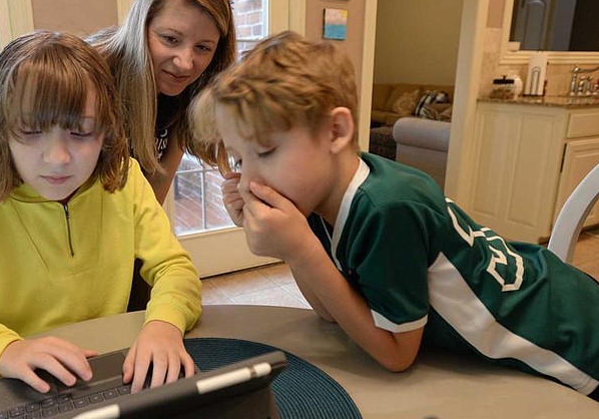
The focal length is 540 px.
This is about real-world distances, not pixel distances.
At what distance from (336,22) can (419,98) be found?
10.6 ft

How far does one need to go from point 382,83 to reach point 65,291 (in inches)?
245

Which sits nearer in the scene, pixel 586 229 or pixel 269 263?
pixel 269 263

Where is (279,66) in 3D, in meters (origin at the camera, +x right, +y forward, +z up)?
(-0.03, 0.75, 0.20)

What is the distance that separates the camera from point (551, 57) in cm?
391

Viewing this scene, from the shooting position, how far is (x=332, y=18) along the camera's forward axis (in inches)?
109

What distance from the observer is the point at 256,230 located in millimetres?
741

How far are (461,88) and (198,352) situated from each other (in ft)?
10.4

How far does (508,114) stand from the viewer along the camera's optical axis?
11.3 ft

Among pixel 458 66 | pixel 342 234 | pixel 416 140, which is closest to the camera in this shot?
pixel 342 234

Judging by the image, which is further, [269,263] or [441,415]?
[269,263]

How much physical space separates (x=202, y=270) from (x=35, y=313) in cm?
188

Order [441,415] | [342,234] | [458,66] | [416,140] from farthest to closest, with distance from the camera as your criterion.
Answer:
[416,140], [458,66], [342,234], [441,415]

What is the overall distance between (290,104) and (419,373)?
412mm

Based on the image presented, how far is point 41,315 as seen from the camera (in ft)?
3.07

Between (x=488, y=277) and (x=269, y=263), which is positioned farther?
(x=269, y=263)

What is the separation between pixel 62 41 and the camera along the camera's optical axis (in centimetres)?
87

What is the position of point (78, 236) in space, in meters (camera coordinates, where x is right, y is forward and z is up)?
(-0.40, 0.97, -0.05)

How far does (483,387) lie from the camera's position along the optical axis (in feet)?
2.39

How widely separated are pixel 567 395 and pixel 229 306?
56 cm

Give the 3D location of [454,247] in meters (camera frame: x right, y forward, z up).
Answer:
(0.22, 0.79, -0.05)

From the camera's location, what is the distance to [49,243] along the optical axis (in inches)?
36.8

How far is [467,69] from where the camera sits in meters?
3.51
